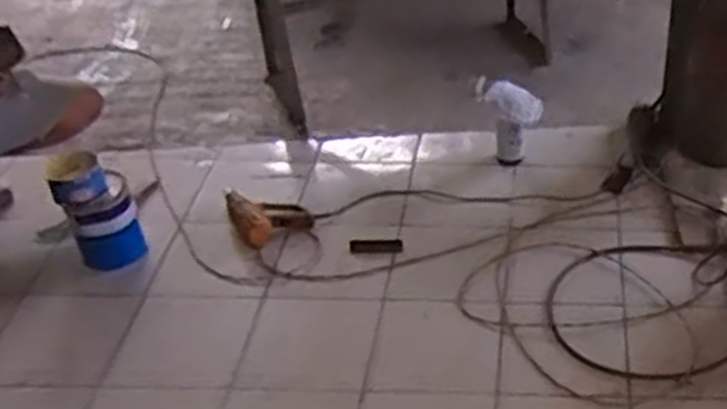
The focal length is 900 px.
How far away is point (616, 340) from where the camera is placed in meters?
1.998

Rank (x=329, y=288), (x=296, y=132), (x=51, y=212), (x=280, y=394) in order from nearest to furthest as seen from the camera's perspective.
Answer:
(x=280, y=394) < (x=329, y=288) < (x=51, y=212) < (x=296, y=132)

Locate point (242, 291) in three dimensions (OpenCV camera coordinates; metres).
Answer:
(-0.285, 0.216, 2.297)

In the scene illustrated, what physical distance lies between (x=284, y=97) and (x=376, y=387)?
1244 mm

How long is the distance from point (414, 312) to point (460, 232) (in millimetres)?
295

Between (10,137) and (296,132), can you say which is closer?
(10,137)

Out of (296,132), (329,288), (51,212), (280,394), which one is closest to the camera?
(280,394)

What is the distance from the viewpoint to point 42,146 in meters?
2.626

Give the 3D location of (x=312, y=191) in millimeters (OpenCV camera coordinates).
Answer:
(-129, -32, 2560)

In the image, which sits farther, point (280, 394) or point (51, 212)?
point (51, 212)

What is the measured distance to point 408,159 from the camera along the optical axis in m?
2.671

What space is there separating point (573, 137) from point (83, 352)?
54.73 inches

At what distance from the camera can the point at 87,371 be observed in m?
2.155

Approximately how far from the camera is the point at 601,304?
2084 mm

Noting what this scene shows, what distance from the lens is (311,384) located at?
1986 millimetres

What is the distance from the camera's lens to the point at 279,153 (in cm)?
279.7

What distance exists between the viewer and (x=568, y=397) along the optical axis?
188.9cm

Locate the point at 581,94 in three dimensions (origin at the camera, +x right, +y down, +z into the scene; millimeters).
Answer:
(671, -342, 2737)

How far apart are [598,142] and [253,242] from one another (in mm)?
992

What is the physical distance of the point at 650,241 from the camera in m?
2.226

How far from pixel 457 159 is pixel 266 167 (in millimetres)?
542

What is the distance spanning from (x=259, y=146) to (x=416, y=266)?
768 mm

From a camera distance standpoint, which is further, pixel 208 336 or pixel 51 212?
pixel 51 212
